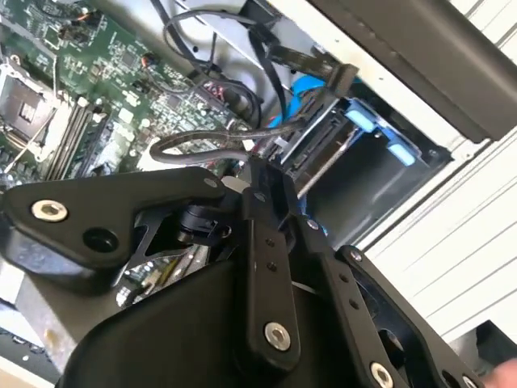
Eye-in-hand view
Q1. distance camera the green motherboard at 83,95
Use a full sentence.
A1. The estimated depth of the green motherboard at 83,95 from the camera is 33.6 cm.

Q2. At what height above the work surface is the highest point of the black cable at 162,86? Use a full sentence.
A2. Measured up from the work surface, the highest point of the black cable at 162,86 is at 1.9 cm.

